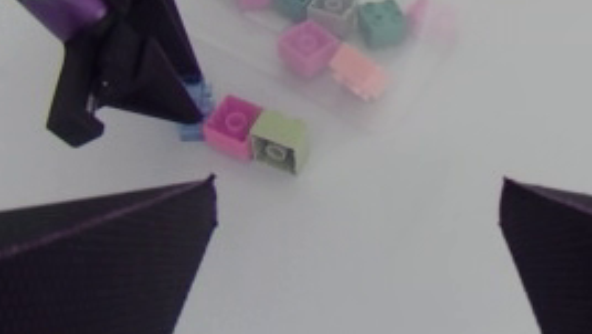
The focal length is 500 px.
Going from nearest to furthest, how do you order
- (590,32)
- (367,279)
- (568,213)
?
(568,213) < (367,279) < (590,32)

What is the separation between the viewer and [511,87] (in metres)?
0.35

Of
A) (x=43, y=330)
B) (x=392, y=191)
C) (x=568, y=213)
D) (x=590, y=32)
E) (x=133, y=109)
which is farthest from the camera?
(x=590, y=32)

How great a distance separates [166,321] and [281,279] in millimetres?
196

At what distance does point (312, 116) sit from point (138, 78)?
5.34 inches

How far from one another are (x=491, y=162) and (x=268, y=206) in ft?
0.49

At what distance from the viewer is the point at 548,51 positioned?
0.37m

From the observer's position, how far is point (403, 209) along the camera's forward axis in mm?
304

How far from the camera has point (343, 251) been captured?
291 millimetres

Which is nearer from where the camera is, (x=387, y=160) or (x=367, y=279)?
(x=367, y=279)

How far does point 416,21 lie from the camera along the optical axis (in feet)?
0.78

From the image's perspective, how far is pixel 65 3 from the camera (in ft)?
0.72

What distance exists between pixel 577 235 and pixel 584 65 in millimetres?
361

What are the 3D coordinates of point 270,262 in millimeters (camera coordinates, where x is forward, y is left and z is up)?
(289, 15, -55)

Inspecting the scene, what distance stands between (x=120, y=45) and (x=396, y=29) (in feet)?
0.47

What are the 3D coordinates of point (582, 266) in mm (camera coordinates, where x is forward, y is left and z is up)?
(72, -45, -18)

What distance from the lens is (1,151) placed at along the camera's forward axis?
334mm

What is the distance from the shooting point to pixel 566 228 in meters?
0.08

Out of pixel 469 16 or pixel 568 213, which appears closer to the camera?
pixel 568 213

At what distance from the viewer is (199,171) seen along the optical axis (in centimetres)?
32.4

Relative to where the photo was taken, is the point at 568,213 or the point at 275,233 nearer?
the point at 568,213

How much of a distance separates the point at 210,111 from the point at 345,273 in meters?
0.14

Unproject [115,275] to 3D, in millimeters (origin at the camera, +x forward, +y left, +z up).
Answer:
(72, 27, -17)
